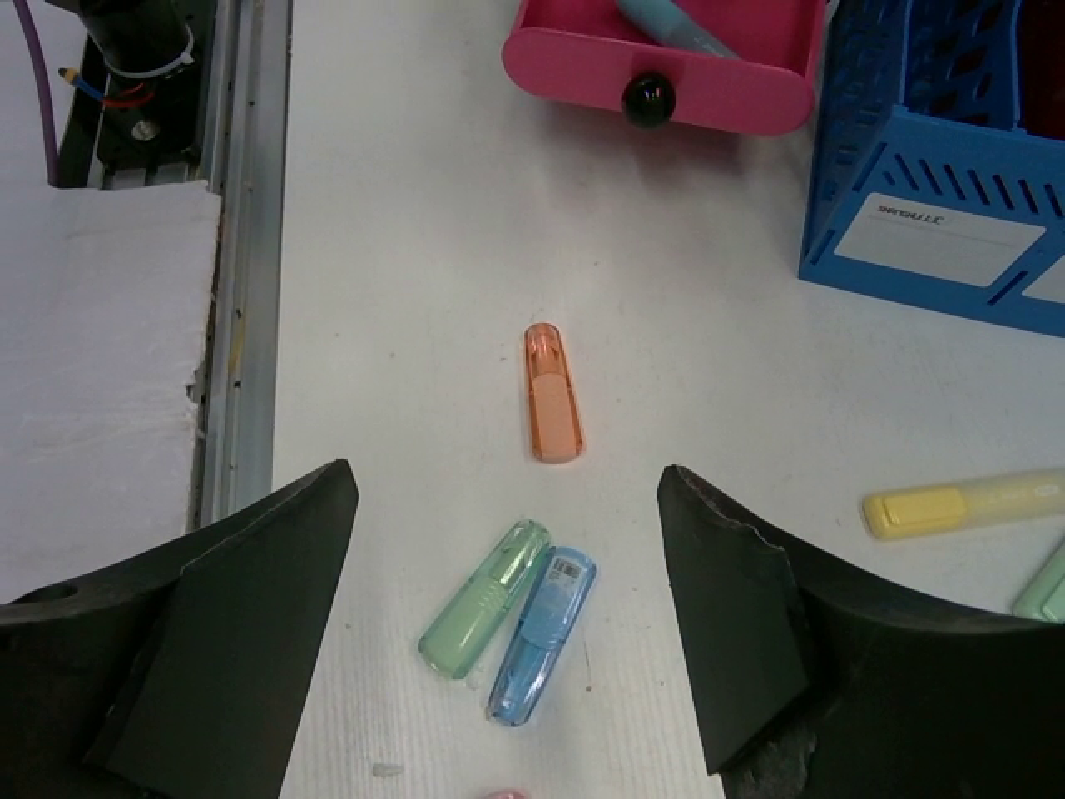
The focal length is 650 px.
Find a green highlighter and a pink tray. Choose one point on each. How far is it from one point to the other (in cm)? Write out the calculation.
Green highlighter: pixel (460, 633), depth: about 30.6 cm
Pink tray: pixel (571, 50), depth: about 35.9 cm
Difference across the image: about 30.9 cm
Depth difference = 35.9 - 30.6 = 5.3 cm
Total distance = sqrt(difference across the image^2 + depth difference^2) = sqrt(30.9^2 + 5.3^2) = 31.4 cm
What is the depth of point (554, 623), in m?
0.31
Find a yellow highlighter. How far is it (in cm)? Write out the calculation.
Pixel: (1029, 495)
Opposite edges: (962, 482), (969, 526)
Size in the image = sqrt((969 - 962)^2 + (526 - 482)^2) = 45 px
Actual size: about 2.3 cm
Depth = focal length * actual size / size in the image = 650 * 2.3 / 45 = 33.2 cm
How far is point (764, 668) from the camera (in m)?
0.08
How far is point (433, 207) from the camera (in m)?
0.44
